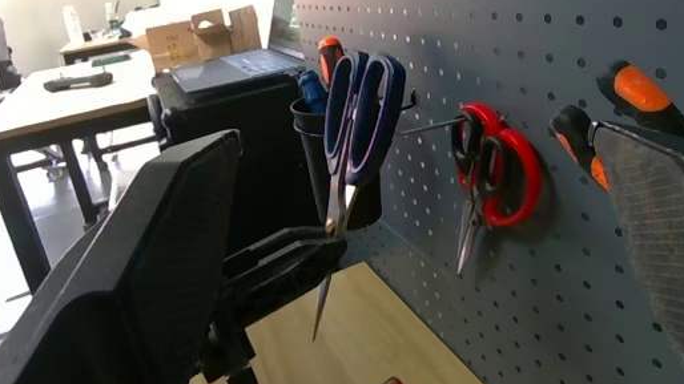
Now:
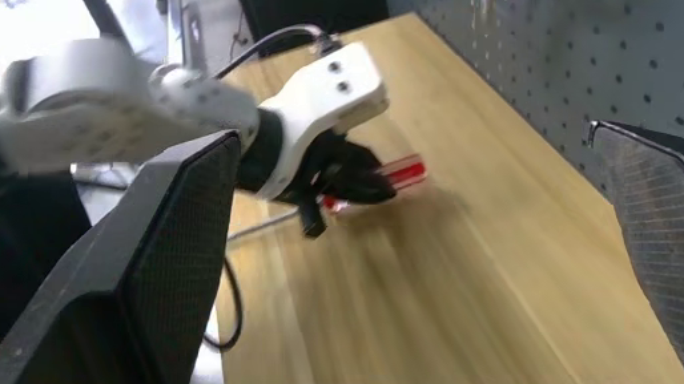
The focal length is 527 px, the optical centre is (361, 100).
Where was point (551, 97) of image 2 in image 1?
[503, 362]
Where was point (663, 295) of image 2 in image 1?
on the gripper
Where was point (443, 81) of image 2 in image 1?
[398, 337]
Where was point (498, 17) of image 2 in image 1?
[447, 282]
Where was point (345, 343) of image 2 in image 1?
out of view
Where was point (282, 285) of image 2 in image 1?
out of view
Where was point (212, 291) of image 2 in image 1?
on the gripper
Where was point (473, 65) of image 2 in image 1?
[424, 319]
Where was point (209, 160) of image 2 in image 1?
on the gripper
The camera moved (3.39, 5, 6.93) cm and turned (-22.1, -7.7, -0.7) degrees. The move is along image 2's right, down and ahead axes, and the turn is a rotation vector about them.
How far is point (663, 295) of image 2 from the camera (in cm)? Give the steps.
Match in image 1: it moves with the camera, so can't triangulate
Depth ≈ 8.1 cm
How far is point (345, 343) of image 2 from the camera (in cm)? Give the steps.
Match in image 1: out of view, so can't triangulate
Depth ≈ 35.2 cm
